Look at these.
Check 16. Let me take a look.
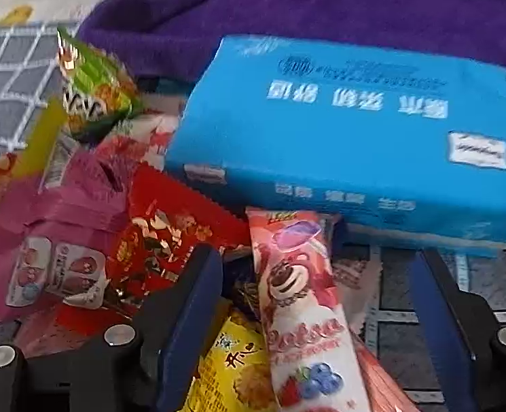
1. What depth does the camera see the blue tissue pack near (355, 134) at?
16.2 centimetres
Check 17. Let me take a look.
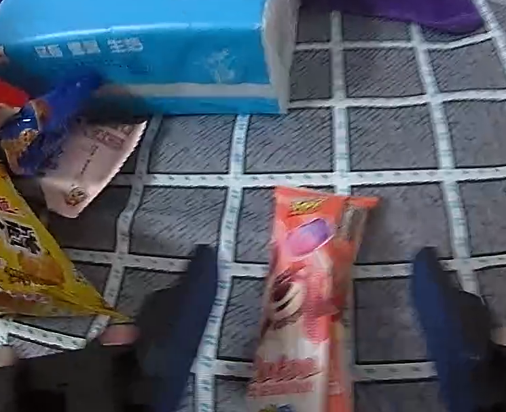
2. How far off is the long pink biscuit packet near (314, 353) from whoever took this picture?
11.2 centimetres
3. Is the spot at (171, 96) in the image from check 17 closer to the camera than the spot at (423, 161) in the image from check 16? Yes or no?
No
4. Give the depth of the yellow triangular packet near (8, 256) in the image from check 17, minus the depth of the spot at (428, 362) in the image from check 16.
-4.9 centimetres
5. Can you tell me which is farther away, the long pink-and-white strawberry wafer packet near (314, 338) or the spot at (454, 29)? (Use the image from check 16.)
The spot at (454, 29)
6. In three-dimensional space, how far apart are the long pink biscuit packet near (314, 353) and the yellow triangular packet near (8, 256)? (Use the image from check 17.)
9.6 centimetres
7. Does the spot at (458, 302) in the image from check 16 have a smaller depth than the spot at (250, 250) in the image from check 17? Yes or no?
Yes
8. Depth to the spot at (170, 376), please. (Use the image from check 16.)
7.8 centimetres
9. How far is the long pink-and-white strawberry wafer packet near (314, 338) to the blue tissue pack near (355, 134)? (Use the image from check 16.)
8.9 centimetres
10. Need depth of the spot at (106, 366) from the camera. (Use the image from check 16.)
7.3 centimetres
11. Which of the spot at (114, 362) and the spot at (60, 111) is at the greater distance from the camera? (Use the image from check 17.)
The spot at (60, 111)
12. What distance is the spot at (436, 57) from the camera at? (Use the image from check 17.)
18.2 centimetres
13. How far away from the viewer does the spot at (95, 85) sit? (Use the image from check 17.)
16.8 centimetres
